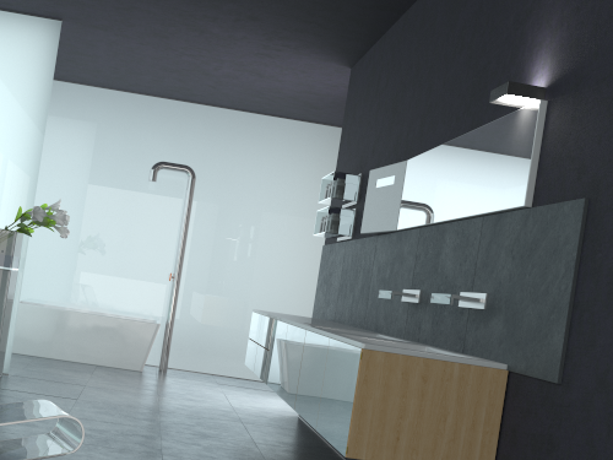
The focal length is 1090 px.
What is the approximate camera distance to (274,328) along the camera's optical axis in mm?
8812

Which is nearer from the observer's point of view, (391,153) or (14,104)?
(391,153)

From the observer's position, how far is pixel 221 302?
15.4 meters

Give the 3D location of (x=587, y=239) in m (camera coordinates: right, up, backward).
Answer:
(1.19, -0.04, -4.68)

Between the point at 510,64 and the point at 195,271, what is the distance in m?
9.68

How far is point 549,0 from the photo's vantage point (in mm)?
5706

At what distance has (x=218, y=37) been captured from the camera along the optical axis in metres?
11.3

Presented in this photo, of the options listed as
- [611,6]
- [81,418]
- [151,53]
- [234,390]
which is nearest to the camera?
[611,6]

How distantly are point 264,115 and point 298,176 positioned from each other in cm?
98

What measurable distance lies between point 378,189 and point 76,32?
4821 millimetres

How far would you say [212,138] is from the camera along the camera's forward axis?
610 inches

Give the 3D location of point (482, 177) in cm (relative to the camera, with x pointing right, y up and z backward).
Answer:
(99, 29, -622)

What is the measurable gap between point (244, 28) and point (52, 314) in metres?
5.14

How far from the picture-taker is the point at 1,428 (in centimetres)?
769

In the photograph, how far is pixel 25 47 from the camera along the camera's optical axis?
1139 centimetres

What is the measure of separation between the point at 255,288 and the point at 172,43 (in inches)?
183

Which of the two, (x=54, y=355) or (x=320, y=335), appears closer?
(x=320, y=335)

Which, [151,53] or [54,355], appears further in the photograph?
[54,355]

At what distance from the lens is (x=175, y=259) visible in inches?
575

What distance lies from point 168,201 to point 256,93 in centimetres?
224

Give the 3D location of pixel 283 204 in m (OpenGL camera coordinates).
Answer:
(-0.33, 0.36, -15.59)

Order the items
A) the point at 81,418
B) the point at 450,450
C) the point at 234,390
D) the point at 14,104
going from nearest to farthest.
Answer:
the point at 450,450, the point at 81,418, the point at 14,104, the point at 234,390

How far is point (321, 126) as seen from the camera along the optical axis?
15.7 meters
